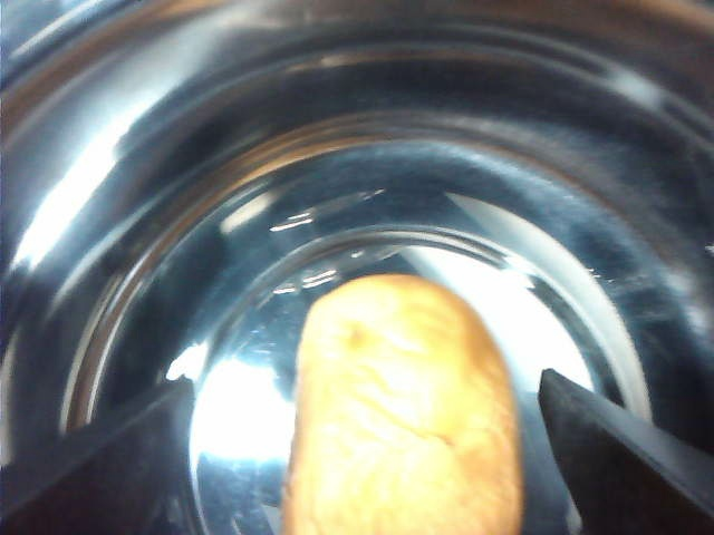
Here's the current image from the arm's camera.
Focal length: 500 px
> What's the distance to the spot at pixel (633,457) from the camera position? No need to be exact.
9 cm
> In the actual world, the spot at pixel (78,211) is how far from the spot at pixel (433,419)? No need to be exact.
9 cm
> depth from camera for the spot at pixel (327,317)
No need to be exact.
11 cm
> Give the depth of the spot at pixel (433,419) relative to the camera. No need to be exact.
10 cm
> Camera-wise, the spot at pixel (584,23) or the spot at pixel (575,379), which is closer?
the spot at pixel (584,23)
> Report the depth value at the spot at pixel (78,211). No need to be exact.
12 cm
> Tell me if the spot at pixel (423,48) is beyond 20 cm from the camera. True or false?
false
